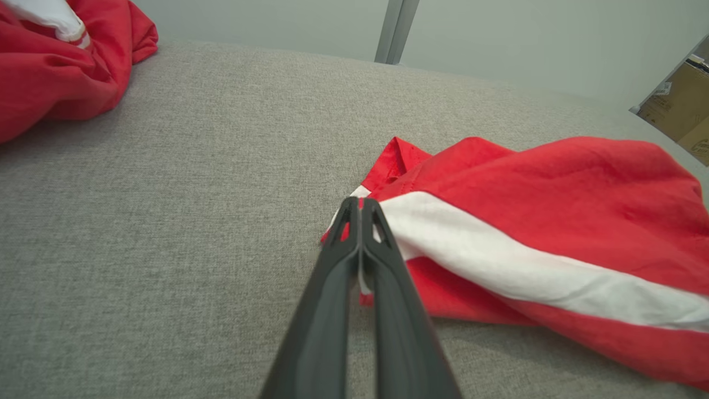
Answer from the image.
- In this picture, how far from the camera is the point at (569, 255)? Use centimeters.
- Roughly 14.6 cm.
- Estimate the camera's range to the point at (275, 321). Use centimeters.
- 12.3 cm, roughly.
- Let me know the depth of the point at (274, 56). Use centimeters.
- Estimated at 28.4 cm.
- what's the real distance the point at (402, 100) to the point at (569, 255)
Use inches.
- Around 7.5 in.
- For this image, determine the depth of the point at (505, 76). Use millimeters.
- The point at (505, 76) sits about 701 mm away.
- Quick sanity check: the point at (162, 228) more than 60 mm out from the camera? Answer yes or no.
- Yes.
